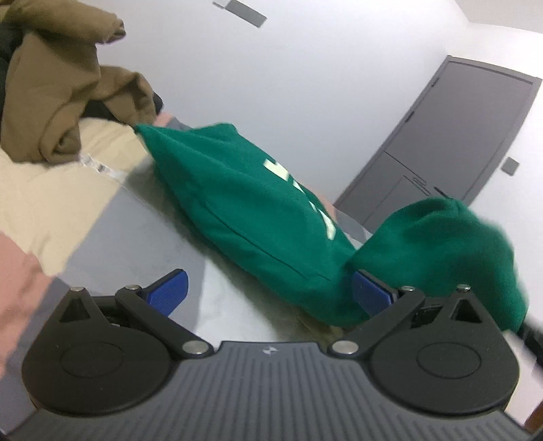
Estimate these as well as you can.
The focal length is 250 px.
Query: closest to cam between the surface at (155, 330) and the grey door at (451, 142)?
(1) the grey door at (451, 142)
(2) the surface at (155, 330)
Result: 2
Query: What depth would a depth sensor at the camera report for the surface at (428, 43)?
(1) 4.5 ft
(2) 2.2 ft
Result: 1
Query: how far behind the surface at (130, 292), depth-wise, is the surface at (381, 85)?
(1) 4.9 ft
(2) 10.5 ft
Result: 1
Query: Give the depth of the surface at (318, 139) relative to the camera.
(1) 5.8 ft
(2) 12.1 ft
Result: 1
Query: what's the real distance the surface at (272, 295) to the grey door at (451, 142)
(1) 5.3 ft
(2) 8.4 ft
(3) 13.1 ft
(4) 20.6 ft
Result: 1
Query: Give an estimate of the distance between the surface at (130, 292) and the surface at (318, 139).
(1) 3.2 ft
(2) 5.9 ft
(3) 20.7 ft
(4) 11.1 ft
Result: 2
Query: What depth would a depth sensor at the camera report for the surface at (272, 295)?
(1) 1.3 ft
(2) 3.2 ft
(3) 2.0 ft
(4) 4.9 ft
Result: 1
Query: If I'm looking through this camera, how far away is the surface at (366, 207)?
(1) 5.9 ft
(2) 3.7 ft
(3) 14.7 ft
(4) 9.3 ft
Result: 1
